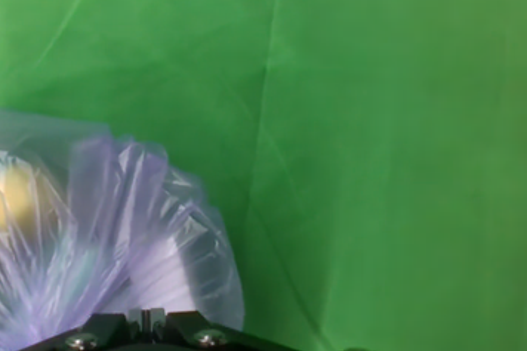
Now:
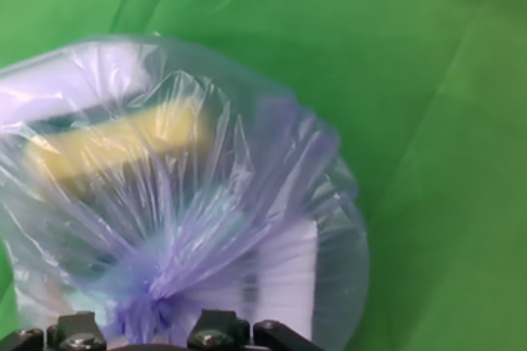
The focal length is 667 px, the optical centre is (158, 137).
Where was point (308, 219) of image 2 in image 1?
[165, 237]
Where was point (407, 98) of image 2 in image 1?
[242, 82]
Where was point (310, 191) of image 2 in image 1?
[155, 212]
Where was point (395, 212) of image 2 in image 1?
[269, 191]
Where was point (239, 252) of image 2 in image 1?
[97, 298]
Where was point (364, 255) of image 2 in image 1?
[228, 252]
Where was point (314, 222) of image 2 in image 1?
[171, 238]
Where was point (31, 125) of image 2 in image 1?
out of view
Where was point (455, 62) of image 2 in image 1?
[274, 34]
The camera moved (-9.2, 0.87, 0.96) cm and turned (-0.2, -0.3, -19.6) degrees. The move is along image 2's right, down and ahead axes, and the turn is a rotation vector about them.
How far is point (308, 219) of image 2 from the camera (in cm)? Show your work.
In image 1: (165, 237)
Lens distortion: small
Without the rotation = (165, 237) rotated by (0.2, 0.3, 19.6) degrees = (135, 232)
Shift in x = 135 − 308 = -173 px
Pixels from centre = 135 − 158 = -23 px
Depth = (focal length × move right − pixels from centre × move ahead) / shift = (667 × (-9.2) − (-23) × 0.96) / (-173) = (-6136.4 − (-22.08)) / (-173) = -6114.32 / (-173) = 35.3 cm
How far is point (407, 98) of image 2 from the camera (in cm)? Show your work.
In image 1: (242, 82)
Lens distortion: small
Without the rotation = (242, 82) rotated by (0.2, 0.3, 19.6) degrees = (259, 112)
Shift in x = 259 − 407 = -148 px
Pixels from centre = 259 − 158 = 101 px
Depth = (focal length × move right − pixels from centre × move ahead) / shift = (667 × (-9.2) − 101 × 0.96) / (-148) = (-6136.4 − 96.96) / (-148) = -6233.36 / (-148) = 42.1 cm
